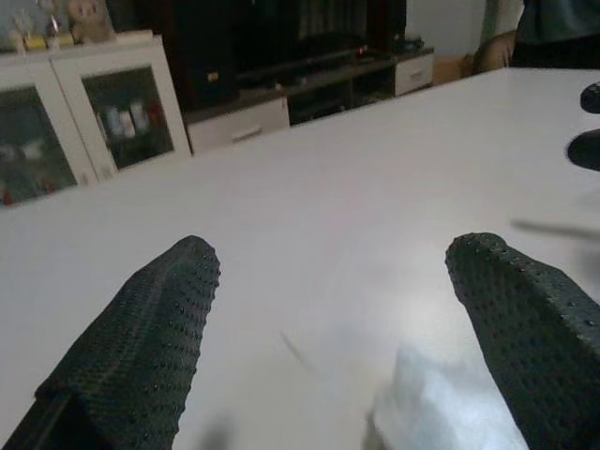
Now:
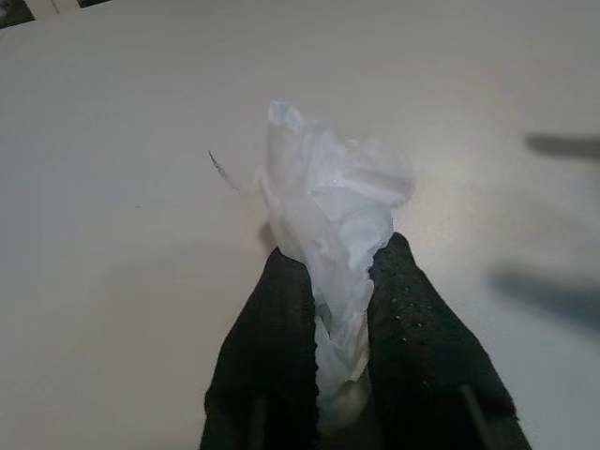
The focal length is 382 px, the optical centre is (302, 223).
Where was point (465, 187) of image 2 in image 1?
hidden
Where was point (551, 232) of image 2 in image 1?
hidden
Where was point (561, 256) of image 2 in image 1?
hidden
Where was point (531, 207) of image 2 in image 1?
hidden
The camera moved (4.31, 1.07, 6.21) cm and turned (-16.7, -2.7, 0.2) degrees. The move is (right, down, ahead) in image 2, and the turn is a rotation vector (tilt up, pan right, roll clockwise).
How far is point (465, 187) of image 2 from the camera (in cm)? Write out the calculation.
Same point in image 1: hidden, so can't triangulate
Depth: about 15.6 cm
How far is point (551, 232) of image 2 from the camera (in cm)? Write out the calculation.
Same point in image 1: hidden, so can't triangulate
Depth: about 13.6 cm
